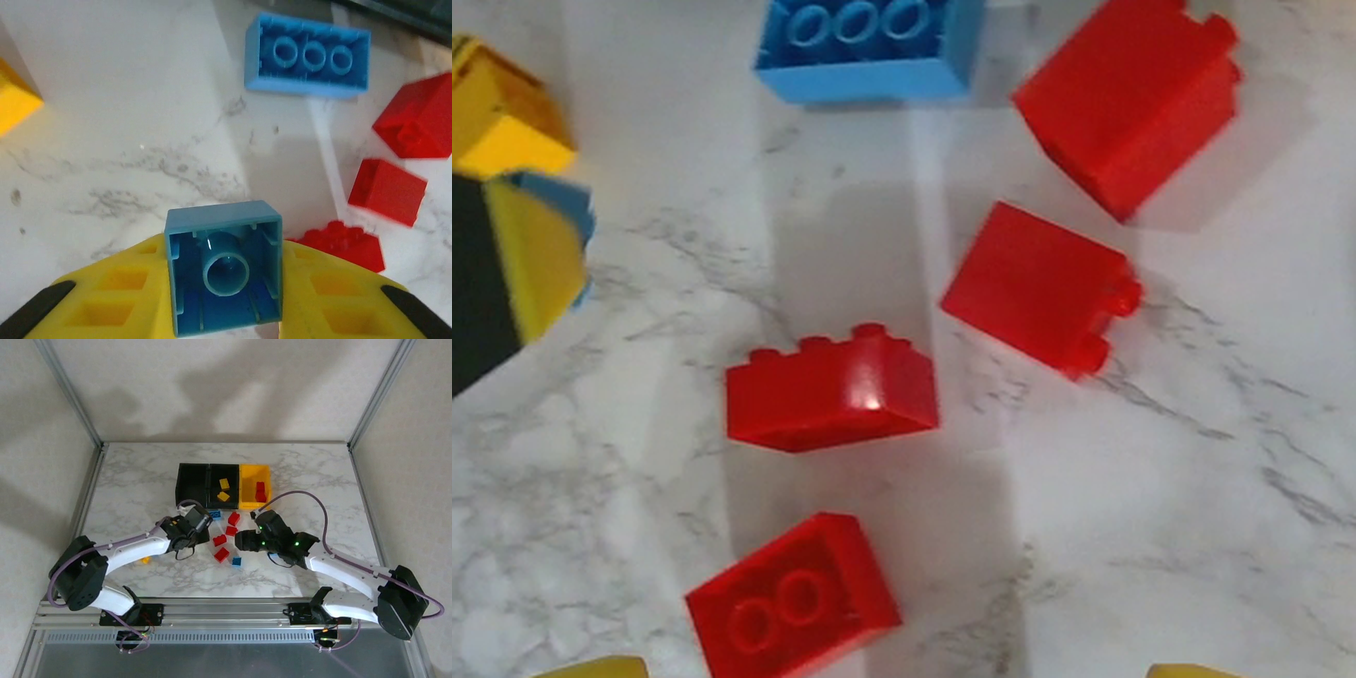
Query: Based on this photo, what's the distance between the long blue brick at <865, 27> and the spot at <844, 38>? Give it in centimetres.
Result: Roughly 1.0 cm.
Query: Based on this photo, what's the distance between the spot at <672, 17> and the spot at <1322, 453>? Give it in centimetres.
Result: Roughly 26.0 cm.
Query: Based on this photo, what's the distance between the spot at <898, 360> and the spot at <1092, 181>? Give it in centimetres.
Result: Roughly 6.3 cm.
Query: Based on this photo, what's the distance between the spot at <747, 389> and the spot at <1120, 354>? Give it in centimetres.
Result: Roughly 9.5 cm.
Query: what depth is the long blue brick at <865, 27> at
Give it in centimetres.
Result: That's 24.3 cm.
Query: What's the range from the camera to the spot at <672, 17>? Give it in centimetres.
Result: Maybe 30.4 cm.
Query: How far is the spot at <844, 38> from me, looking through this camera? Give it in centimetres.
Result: Its depth is about 23.7 cm.
